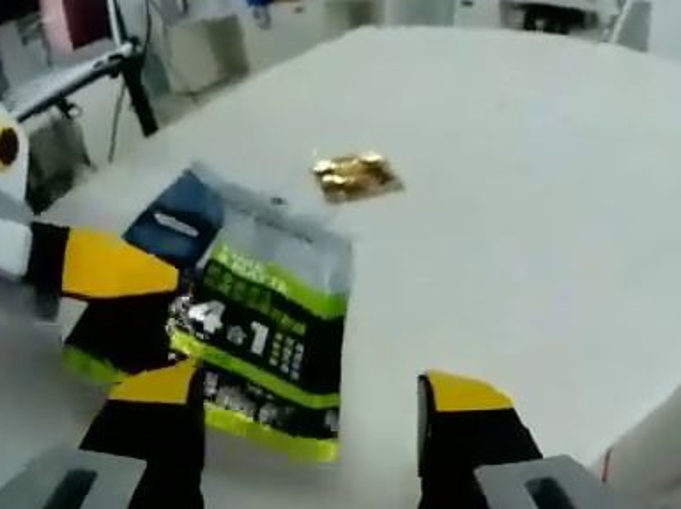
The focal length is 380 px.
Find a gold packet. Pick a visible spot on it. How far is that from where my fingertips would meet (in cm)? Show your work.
Where the fingertips would meet: at (342, 353), depth ≈ 12.8 cm
Gold packet: at (349, 175), depth ≈ 31.4 cm
Forward = object depth - fingertip depth = 31.4 - 12.8 = 18.6 cm
Right of the fingertips ≈ 2.1 cm
Down from the fingertips ≈ -7.6 cm
Total distance = √(forward² + right² + down²) = √(18.6² + 2.1² + (-7.6)²) = 20.2 cm
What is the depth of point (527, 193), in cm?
25.3
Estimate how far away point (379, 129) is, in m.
0.384
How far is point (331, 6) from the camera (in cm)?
228.6
